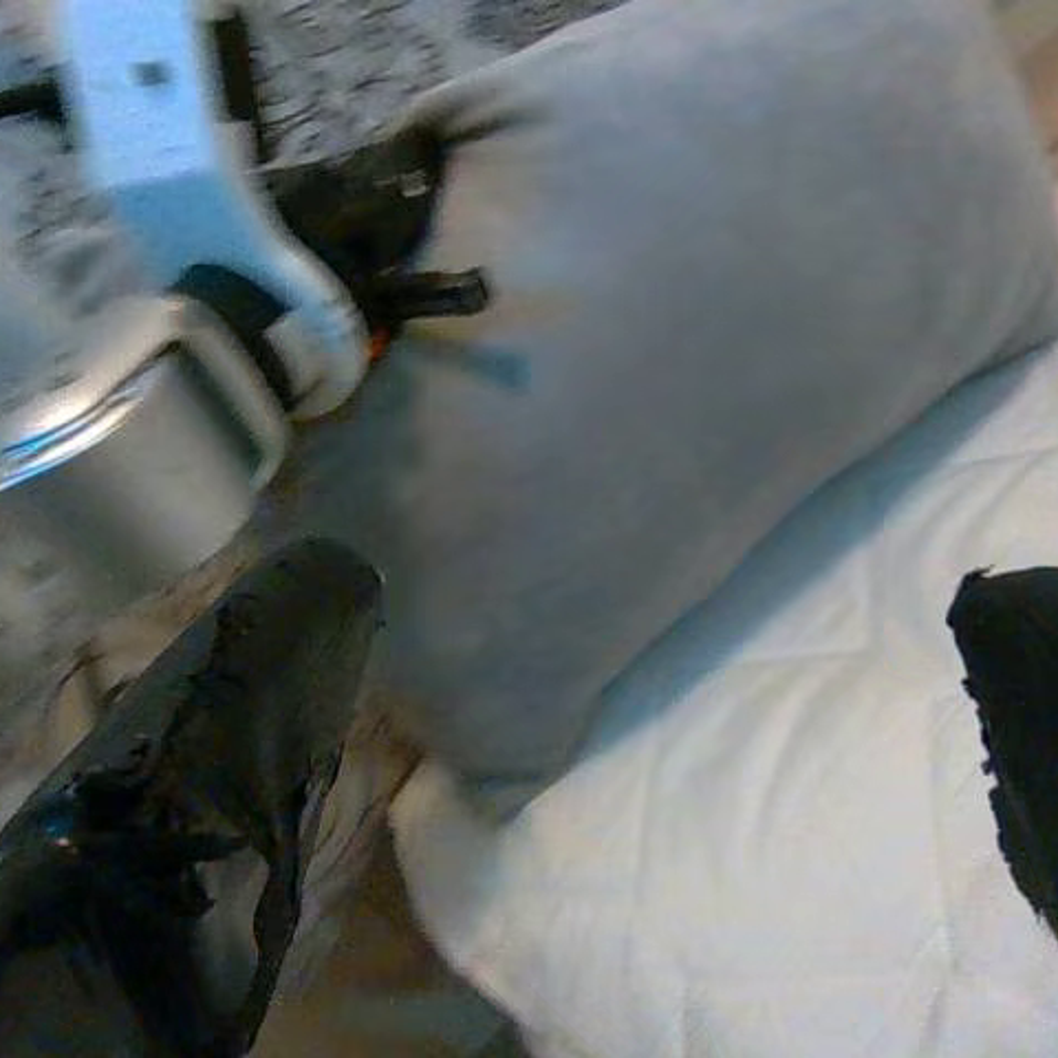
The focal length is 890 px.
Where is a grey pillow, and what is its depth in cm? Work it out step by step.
Location: (757, 221)
Edge pixels: (446, 84), (807, 494)
Span in the image = sqrt((807 - 446)^2 + (494 - 84)^2) = 546 px
Physical span ≈ 20.5 cm
Distance from the camera = focal length * physical span / span in the image = 890 * 20.5 / 546 = 33.4 cm
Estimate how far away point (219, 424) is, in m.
0.220
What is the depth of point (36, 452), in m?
0.187
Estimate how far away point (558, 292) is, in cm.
30.1
